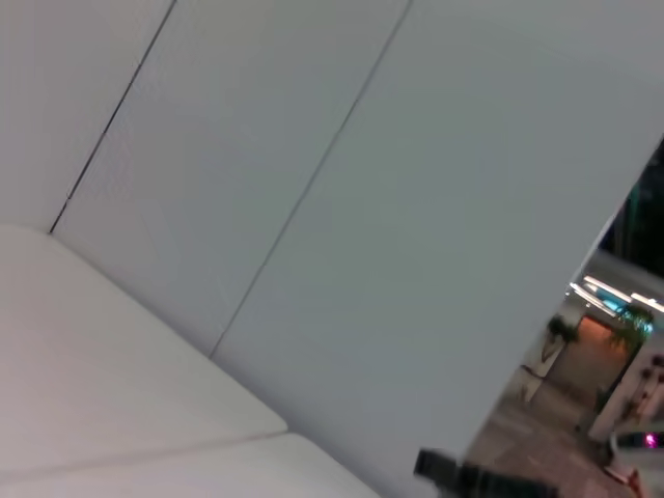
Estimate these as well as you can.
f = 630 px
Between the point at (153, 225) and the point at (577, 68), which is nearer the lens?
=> point at (577, 68)
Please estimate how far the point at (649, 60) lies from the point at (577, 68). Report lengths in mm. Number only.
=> 82
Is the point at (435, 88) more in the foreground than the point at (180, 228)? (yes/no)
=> yes
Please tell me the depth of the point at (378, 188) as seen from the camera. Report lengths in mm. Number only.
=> 888
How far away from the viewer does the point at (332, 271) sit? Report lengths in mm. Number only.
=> 902
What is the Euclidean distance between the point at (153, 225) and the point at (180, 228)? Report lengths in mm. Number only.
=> 53
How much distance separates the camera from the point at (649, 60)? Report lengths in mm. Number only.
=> 773
